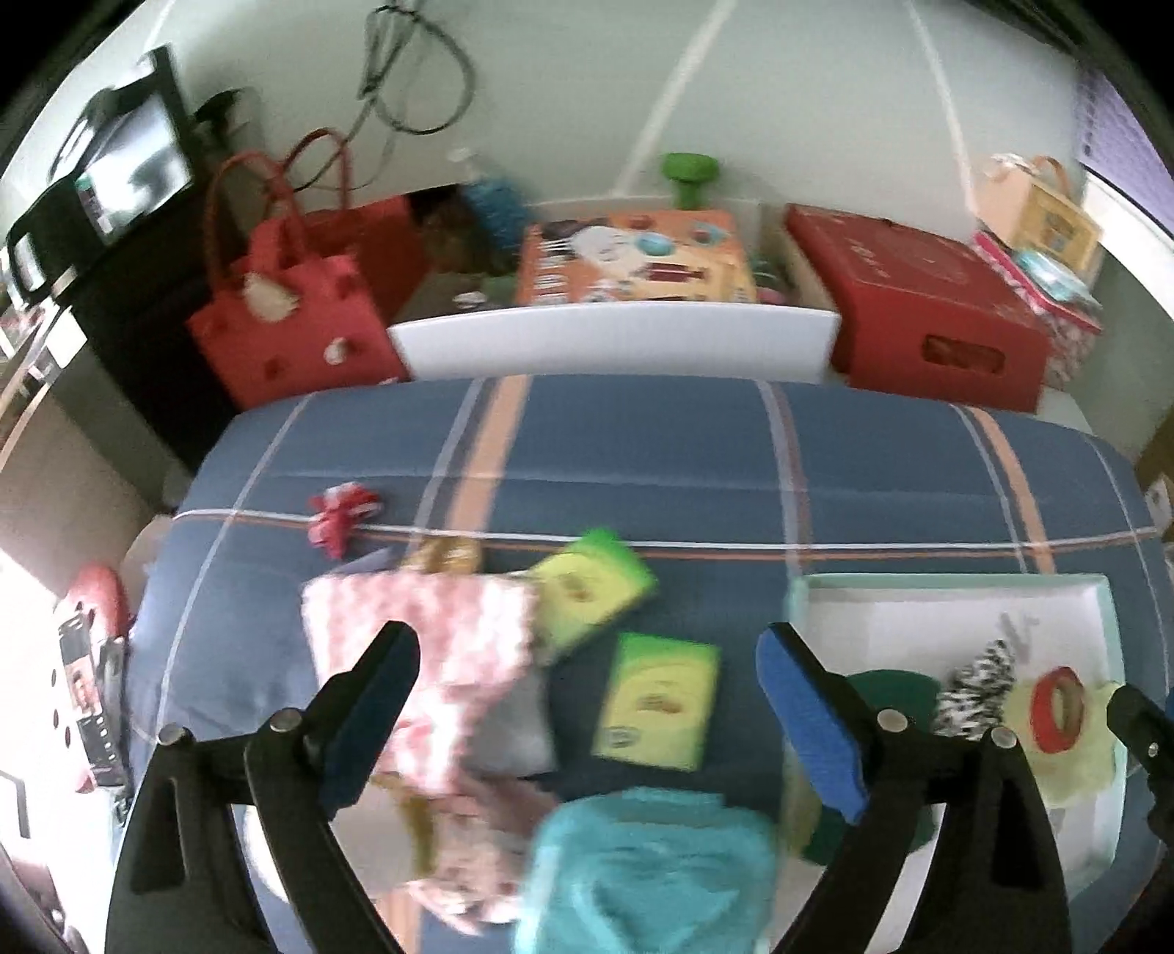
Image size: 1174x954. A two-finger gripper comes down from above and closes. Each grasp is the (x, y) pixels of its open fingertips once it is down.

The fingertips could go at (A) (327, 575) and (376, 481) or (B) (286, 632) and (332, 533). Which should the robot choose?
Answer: A

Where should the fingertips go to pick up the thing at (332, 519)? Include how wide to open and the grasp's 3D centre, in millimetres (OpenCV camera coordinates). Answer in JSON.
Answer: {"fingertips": [[308, 554], [387, 487]], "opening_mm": 77, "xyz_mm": [-170, 12, 291]}

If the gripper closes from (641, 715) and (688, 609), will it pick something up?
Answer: No

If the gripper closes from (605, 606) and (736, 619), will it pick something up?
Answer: No

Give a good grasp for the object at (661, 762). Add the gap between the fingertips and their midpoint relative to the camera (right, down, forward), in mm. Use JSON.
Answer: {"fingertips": [[591, 692], [726, 715]], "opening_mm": 70, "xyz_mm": [37, 100, 208]}

